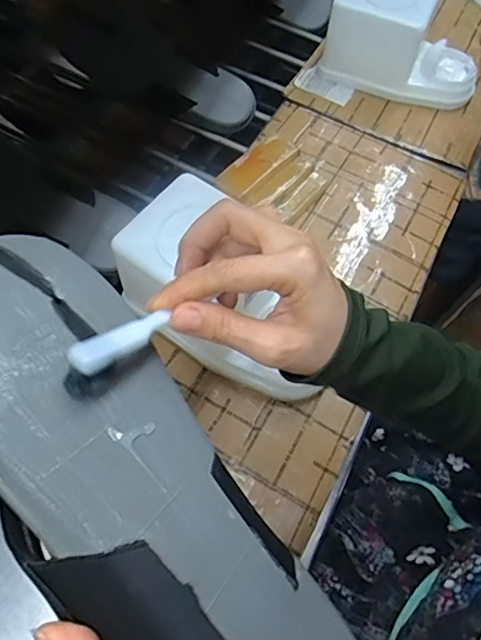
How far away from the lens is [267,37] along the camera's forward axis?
0.853 m

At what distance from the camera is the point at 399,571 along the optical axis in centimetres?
43.1

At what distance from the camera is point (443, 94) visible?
629 millimetres

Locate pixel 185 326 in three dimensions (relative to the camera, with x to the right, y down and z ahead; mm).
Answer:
(-27, 2, 268)

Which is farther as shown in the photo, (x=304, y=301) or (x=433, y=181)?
(x=433, y=181)

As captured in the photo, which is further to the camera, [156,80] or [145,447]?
[156,80]

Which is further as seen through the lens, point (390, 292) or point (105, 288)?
point (390, 292)

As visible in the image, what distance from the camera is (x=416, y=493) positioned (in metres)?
0.506

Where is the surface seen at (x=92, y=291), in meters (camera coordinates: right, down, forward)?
(-0.078, -0.016, 0.284)

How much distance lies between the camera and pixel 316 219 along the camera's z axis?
1.813 feet

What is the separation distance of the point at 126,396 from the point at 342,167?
0.424m

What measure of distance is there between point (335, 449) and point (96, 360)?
275 millimetres

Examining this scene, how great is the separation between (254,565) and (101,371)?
110 mm

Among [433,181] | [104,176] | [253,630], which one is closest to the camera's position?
[253,630]

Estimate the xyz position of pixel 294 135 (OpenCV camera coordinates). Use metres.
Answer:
(0.063, -0.219, 0.606)

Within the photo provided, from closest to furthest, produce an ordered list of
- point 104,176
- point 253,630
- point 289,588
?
point 253,630
point 289,588
point 104,176

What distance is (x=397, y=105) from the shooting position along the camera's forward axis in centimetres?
64.7

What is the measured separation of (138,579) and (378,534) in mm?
328

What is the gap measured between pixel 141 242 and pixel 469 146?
42.1 centimetres

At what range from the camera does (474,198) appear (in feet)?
2.603

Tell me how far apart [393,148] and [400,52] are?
114 millimetres

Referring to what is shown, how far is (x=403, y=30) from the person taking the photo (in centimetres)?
56.9

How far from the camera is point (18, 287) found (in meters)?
0.259
